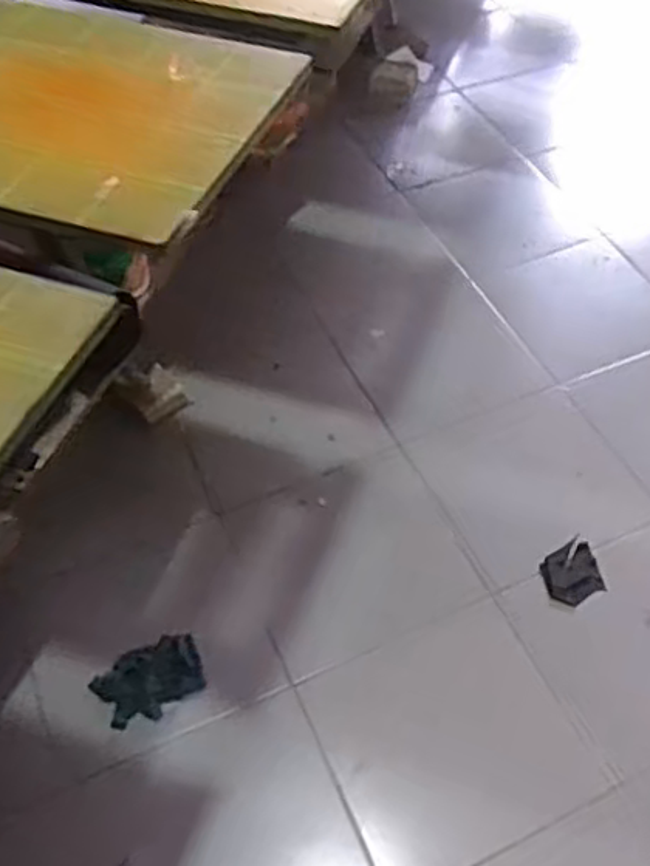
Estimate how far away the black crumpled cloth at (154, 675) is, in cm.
157.6
